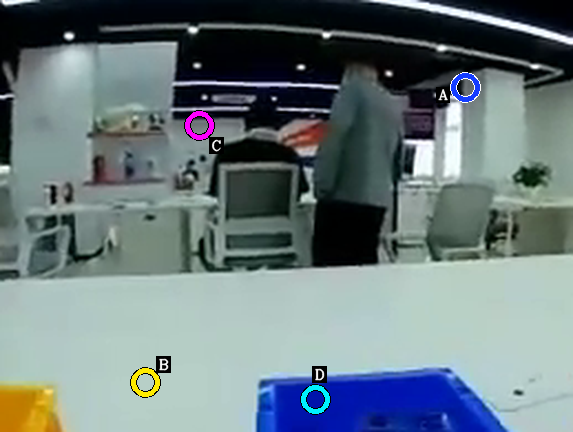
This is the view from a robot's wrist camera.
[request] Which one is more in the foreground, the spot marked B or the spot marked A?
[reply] the spot marked B
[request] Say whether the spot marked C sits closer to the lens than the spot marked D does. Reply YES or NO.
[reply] NO
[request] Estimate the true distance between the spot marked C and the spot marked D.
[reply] 5.10 m
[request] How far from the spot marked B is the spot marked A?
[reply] 5.45 m
